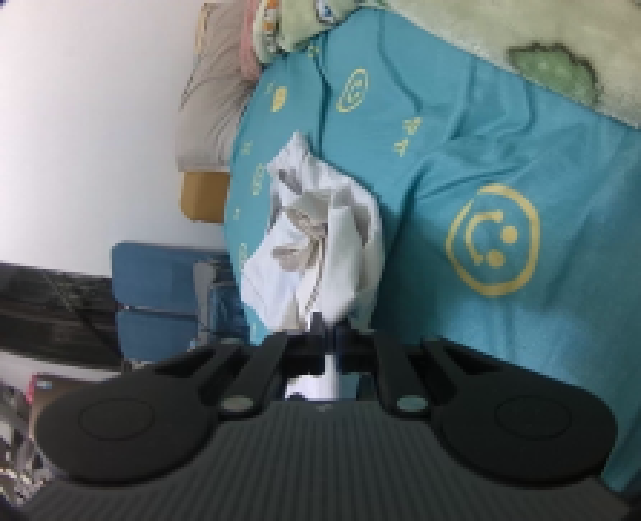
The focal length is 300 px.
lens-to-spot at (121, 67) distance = 0.834 metres.
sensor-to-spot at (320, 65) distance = 0.465 metres.
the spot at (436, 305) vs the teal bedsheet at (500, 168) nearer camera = The teal bedsheet at (500, 168).
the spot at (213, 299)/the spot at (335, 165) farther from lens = The spot at (213, 299).
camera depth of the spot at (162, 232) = 1.277 metres.
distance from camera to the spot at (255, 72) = 0.821 metres.
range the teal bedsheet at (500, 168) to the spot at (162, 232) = 1.427 metres.
